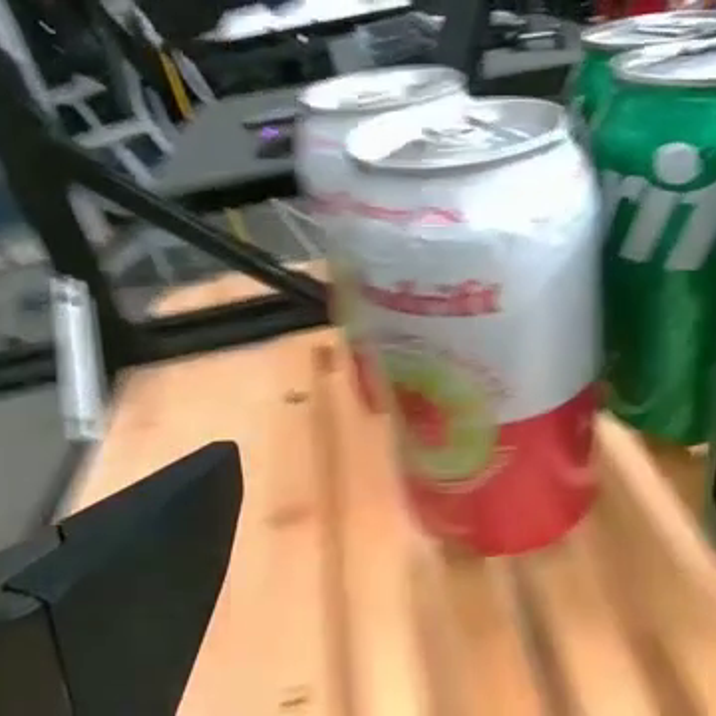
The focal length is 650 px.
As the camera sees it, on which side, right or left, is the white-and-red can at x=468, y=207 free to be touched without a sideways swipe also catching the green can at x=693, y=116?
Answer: left
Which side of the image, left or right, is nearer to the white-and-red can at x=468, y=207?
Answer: right
